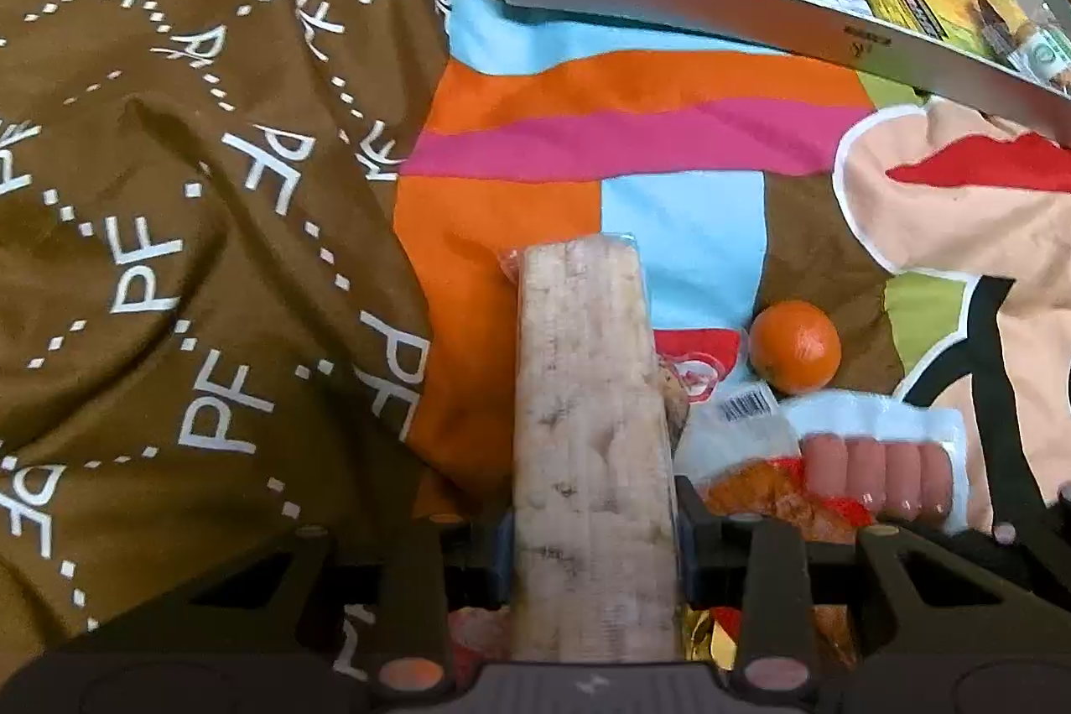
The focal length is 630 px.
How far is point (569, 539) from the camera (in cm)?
11.3
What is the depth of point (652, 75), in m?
0.251
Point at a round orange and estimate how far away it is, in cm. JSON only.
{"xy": [794, 346], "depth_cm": 21.4}
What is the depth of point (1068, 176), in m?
0.228
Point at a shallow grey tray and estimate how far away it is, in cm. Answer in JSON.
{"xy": [759, 13], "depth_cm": 24.1}
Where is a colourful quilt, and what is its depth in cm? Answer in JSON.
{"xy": [675, 131], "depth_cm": 23.6}
